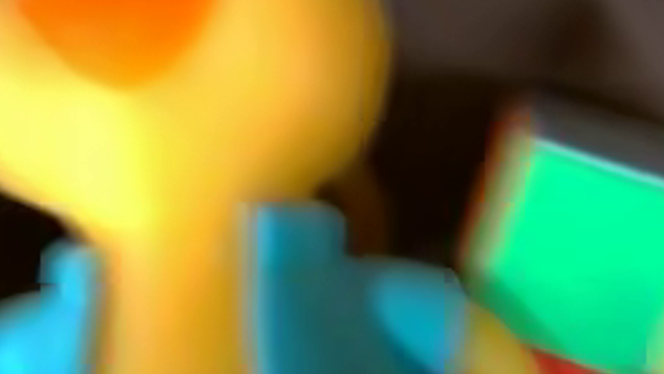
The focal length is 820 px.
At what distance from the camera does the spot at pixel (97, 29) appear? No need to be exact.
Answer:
about 0.08 metres
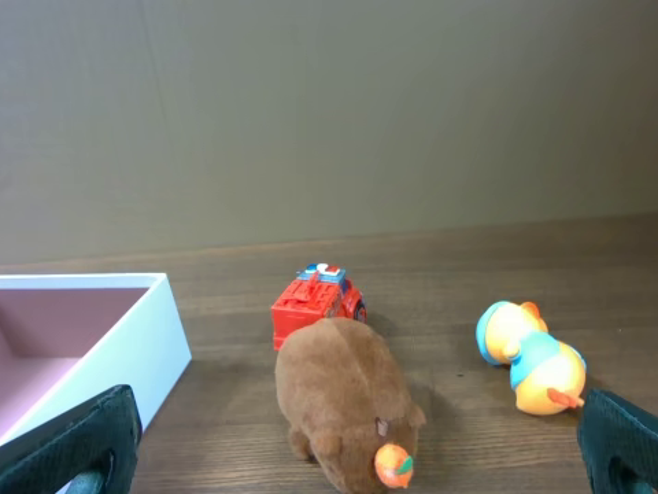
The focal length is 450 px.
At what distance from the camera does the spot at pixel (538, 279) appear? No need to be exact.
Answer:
about 0.48 metres
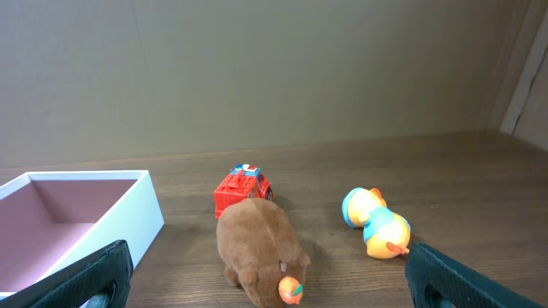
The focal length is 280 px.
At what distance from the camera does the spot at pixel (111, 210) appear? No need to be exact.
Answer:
about 0.29 metres
